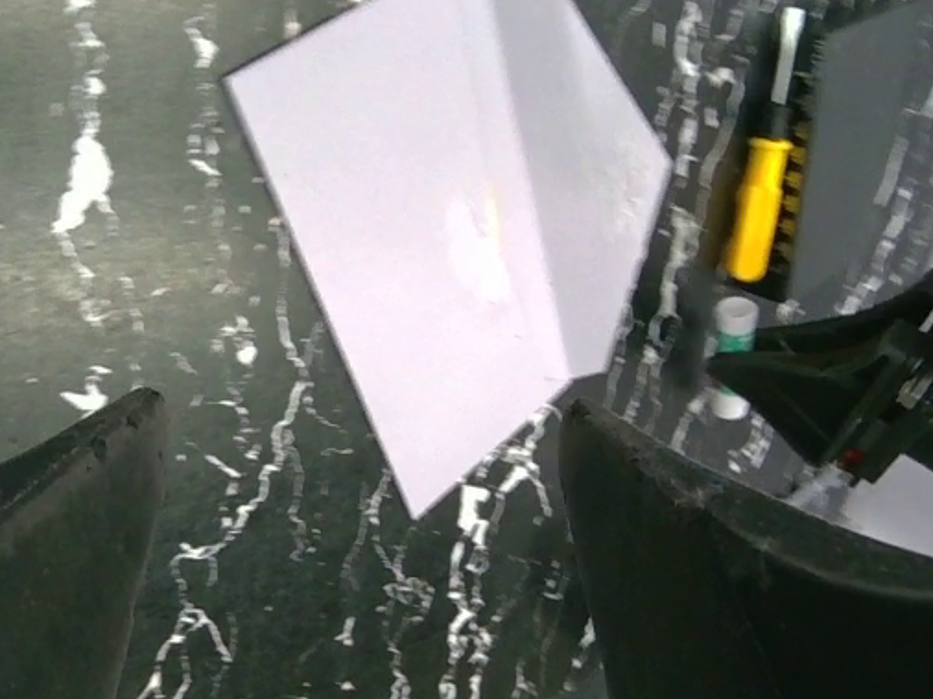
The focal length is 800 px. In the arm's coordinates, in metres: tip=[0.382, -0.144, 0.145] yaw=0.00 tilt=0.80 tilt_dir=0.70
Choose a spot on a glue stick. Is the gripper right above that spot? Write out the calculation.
Glue stick: pixel (736, 310)
Going straight down, the gripper lands at: (109, 238)
Gap right in the picture: about 0.357 m
Gap up in the picture: about -0.110 m
Picture right, in the arm's axes = (cos(yaw), sin(yaw)) = (cos(0.00), sin(0.00)) = (1.000, 0.000)
Picture up, in the arm's axes = (-sin(yaw), cos(yaw)) = (0.000, 1.000)
Move = gap right * picture right + gap up * picture up = 0.357 * (1.000, 0.000) + (-0.110) * (0.000, 1.000) = (0.357, -0.110) m
Goal = tip + move = (0.382, -0.144) + (0.357, -0.110) = (0.739, -0.254) m
Length of the move = sqrt(0.357^2 + (-0.110)^2) = 0.374 m
Lined up (within 0.02 m)? 0.374 >= 0.02, so no
